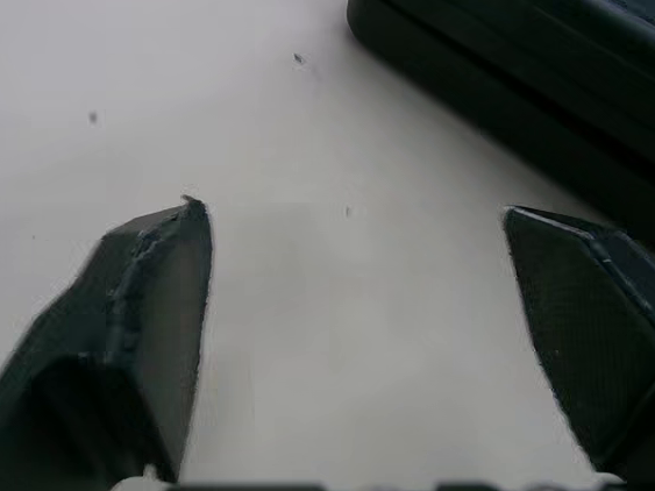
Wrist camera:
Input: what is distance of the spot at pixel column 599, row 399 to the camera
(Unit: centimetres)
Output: 6.6 cm
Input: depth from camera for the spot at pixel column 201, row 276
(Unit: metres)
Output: 0.089 m
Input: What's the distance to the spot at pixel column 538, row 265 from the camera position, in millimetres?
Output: 83 mm
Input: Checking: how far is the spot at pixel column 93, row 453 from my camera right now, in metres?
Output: 0.059 m
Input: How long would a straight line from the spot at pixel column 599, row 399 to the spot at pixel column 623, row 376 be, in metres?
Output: 0.007 m
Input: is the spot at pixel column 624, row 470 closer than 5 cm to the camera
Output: No
